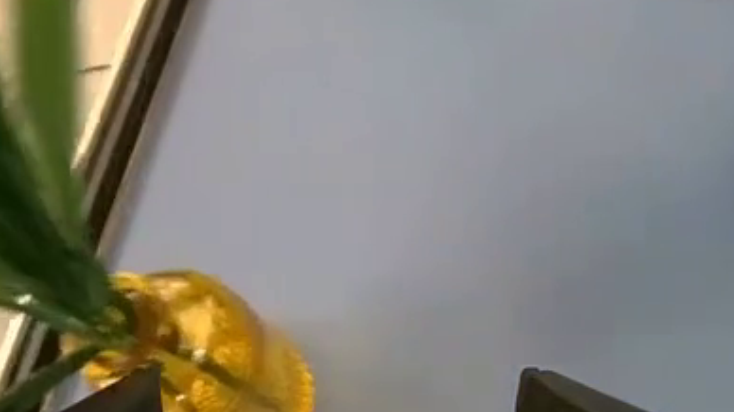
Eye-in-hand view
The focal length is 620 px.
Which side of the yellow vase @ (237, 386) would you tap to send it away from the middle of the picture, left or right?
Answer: Right.
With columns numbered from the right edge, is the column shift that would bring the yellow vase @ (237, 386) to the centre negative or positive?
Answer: Negative.
